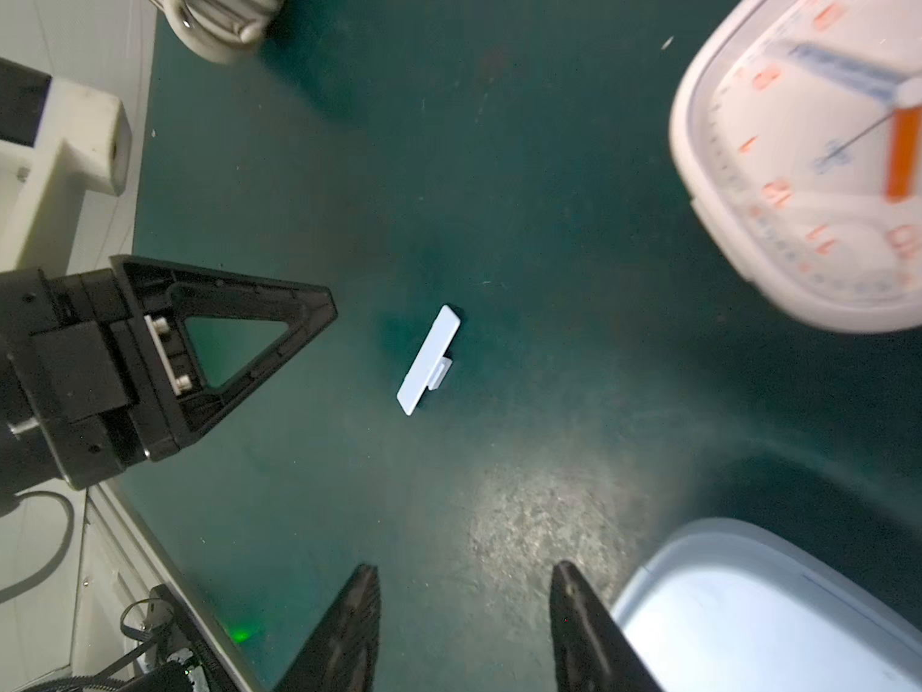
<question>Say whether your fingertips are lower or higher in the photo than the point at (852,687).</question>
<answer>higher</answer>
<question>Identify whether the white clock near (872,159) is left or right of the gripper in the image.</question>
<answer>right</answer>
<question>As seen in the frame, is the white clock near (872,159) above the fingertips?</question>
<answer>yes</answer>
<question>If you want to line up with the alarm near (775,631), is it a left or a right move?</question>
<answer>right</answer>
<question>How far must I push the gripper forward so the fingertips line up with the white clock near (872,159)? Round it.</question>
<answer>around 5 centimeters</answer>
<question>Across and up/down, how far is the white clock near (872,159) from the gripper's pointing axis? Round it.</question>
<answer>right: 10 centimeters, up: 8 centimeters</answer>
